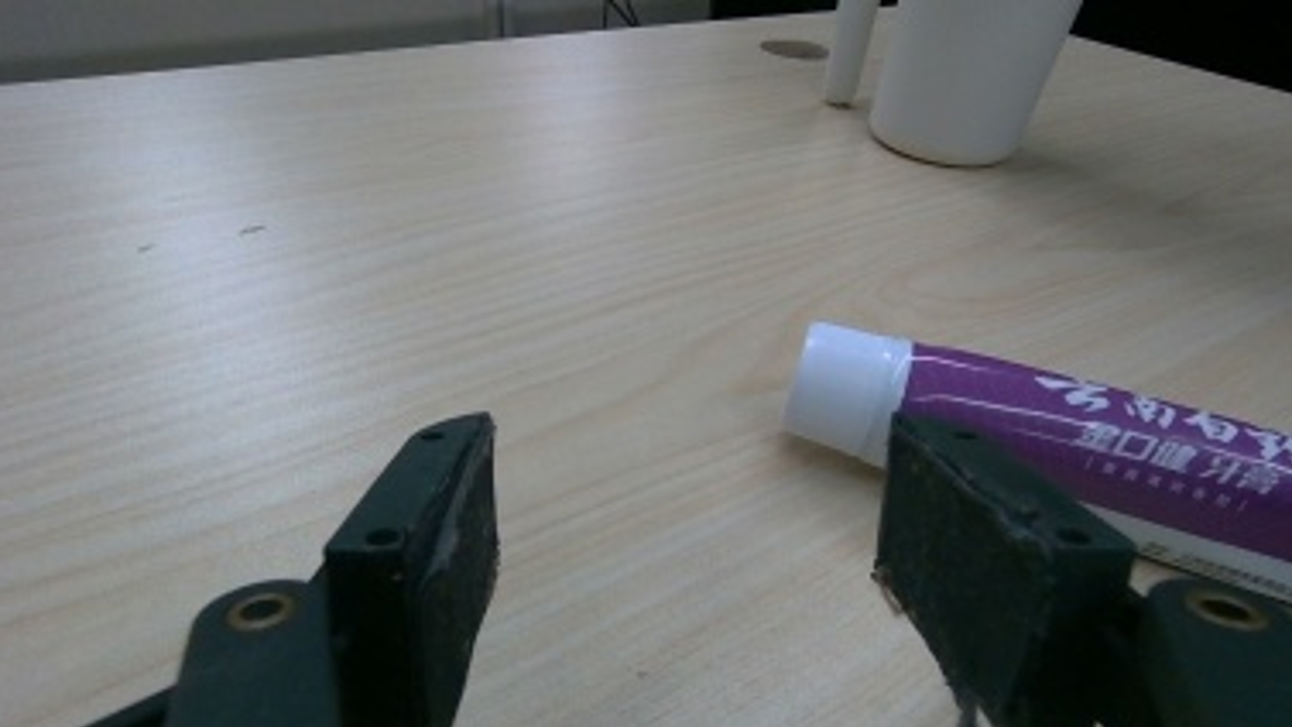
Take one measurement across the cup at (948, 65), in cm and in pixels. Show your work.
Real size: about 6.8 cm
Opposite edges: (889, 48), (1041, 92)
Size in pixels = sqrt((1041 - 889)^2 + (92 - 48)^2) = 158 px
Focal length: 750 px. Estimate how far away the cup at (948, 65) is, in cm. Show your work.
Depth = focal length * real size / size in pixels = 750 * 6.8 / 158 = 32.3 cm
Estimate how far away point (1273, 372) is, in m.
0.229
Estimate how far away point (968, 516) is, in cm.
8.0
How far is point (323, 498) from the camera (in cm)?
16.2
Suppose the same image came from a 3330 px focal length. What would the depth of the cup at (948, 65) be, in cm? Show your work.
Depth = focal length * real size / size in pixels = 3330 * 6.8 / 158 = 143.3 cm
